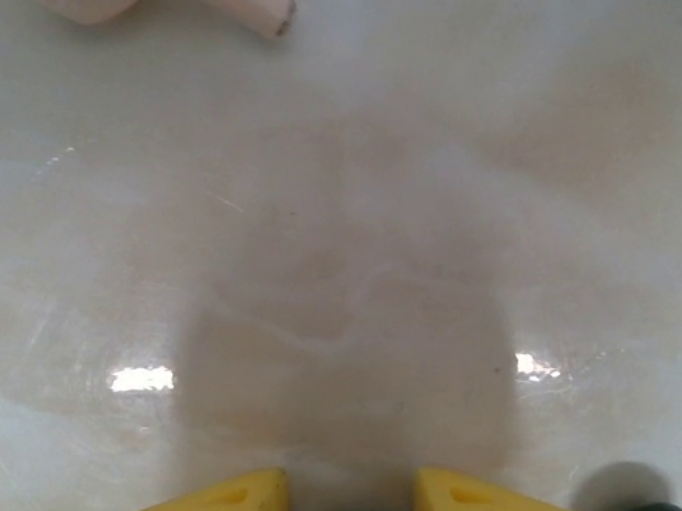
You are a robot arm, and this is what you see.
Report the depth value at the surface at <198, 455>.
That's 0.089 m.
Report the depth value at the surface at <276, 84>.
That's 0.076 m.
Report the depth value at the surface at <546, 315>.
That's 0.083 m.
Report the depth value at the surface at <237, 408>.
That's 0.087 m.
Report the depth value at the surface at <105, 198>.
That's 0.080 m.
